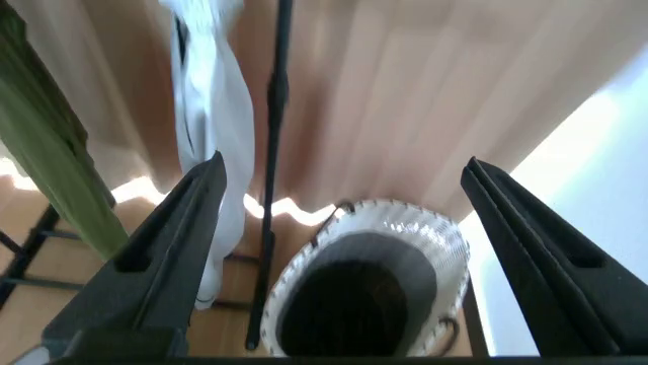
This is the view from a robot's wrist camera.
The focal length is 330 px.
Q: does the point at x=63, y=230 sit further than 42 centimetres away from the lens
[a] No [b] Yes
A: b
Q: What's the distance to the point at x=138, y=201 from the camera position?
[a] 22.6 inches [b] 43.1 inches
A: b
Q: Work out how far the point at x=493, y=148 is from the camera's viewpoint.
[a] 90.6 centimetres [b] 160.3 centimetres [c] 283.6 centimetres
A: a
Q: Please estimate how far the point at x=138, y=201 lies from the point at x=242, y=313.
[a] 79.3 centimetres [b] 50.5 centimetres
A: b
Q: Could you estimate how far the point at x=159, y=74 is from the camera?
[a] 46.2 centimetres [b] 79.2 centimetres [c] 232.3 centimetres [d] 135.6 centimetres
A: b
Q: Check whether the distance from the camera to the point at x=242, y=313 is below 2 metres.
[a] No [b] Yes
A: b
